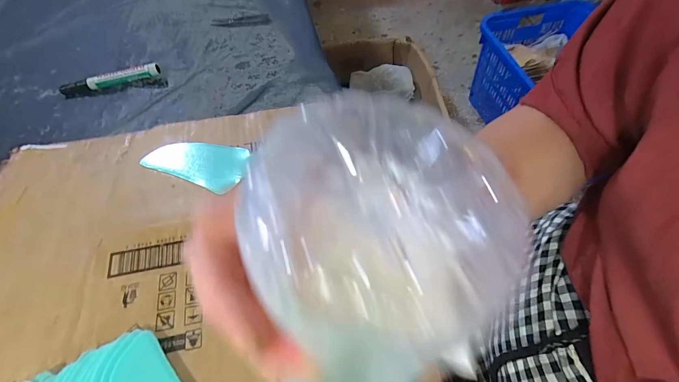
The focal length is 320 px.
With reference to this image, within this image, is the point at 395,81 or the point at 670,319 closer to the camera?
the point at 670,319

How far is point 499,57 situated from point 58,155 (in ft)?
4.030

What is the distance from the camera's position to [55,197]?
342mm

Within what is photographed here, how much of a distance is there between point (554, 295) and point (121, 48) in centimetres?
68.6

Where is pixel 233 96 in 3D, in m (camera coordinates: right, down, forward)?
(-0.146, -0.130, 0.444)

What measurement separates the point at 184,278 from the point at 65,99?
0.368m

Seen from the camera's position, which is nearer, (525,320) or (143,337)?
(143,337)

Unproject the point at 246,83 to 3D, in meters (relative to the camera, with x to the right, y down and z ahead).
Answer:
(-0.132, -0.152, 0.459)

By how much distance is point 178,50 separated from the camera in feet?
1.676

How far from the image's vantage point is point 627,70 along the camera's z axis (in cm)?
19.2

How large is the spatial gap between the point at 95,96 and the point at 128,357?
383 millimetres

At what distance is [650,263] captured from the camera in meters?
0.177

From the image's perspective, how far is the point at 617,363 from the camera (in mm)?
210

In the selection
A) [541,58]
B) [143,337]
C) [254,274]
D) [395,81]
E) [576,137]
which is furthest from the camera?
[541,58]

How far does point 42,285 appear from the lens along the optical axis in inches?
11.63

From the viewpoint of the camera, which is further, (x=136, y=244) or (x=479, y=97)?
(x=479, y=97)

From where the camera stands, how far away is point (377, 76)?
1.090 meters

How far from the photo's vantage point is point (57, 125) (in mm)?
437

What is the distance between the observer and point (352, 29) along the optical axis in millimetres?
1657

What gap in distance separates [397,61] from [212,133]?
91.7 centimetres

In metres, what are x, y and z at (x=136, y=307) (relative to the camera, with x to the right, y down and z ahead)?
(-0.176, 0.101, 0.280)

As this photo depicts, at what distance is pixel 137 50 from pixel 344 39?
4.287ft

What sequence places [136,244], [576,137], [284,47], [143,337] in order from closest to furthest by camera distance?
[576,137]
[143,337]
[136,244]
[284,47]
